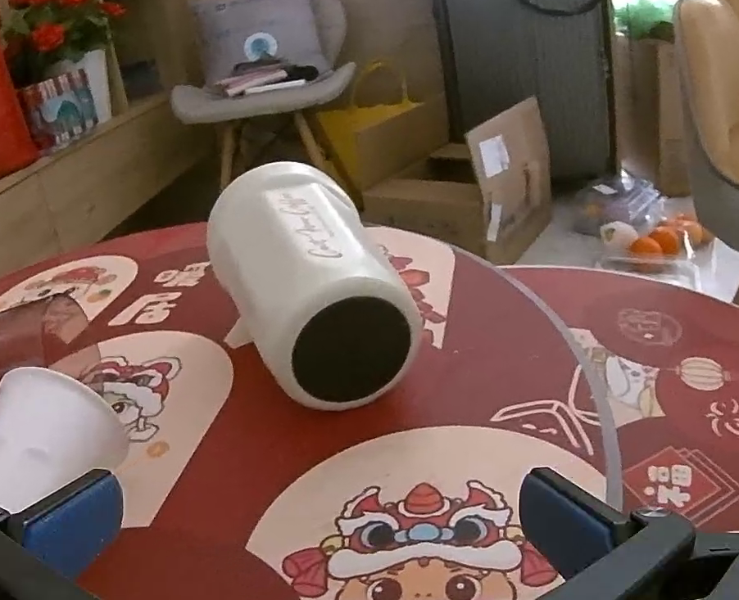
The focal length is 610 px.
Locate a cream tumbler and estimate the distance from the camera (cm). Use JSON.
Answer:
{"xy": [318, 298], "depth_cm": 24.7}

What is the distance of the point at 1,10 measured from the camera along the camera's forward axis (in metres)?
1.298

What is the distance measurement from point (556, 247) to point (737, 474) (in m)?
1.174

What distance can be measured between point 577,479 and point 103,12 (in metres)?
1.442

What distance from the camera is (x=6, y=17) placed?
1205 mm

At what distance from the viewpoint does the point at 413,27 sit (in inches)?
67.16

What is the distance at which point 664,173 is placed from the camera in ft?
5.309

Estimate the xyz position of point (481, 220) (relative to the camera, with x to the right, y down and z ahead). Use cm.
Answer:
(23.8, -16.9, 127.7)

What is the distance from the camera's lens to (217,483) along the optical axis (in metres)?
0.245

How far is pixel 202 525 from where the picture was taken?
22.3 cm

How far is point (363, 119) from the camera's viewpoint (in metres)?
1.525

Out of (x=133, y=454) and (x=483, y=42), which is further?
(x=483, y=42)

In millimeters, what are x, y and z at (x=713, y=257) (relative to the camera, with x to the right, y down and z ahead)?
(790, -104, 1241)

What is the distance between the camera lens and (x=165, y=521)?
8.90 inches

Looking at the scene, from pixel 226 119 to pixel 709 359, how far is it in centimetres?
121.9

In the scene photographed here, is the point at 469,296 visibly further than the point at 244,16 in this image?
No

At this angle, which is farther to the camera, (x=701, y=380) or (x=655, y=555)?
(x=701, y=380)

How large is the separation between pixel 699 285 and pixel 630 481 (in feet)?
3.309
